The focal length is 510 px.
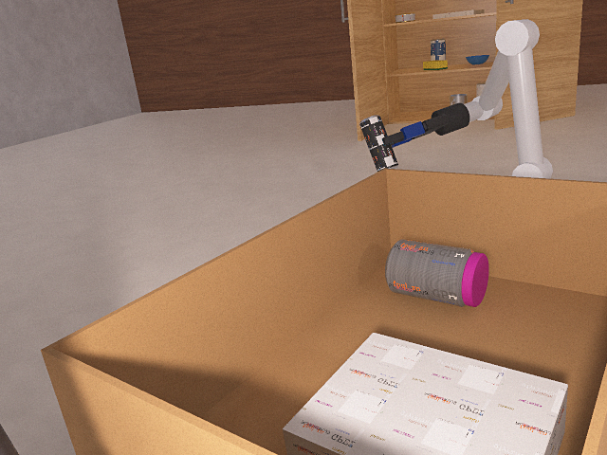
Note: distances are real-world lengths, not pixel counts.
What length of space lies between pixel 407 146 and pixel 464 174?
1053 mm

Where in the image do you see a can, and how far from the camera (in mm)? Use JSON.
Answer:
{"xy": [377, 143], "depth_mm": 1202}

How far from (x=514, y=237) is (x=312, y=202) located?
2.040ft

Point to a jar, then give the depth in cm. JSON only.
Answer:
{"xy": [437, 272], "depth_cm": 71.4}

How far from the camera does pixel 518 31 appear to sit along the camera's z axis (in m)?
0.918

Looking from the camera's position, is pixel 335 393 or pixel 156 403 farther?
pixel 335 393

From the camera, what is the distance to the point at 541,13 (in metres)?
1.819

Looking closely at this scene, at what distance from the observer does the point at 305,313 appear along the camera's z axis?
72.6 centimetres

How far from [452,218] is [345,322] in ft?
0.823

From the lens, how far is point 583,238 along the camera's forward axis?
2.328 ft

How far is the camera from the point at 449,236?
83.7 cm

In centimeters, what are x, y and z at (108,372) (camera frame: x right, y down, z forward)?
(-17.9, 13.3, 48.3)

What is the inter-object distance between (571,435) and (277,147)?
168.6cm

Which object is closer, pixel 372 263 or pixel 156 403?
pixel 156 403

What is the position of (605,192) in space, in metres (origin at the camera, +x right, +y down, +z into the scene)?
(0.406, -0.047, 0.673)

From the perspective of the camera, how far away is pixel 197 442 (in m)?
0.330

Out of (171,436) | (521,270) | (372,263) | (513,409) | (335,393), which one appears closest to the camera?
(171,436)

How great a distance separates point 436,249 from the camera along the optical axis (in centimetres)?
73.5

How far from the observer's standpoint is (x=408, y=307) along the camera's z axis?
75.5 cm
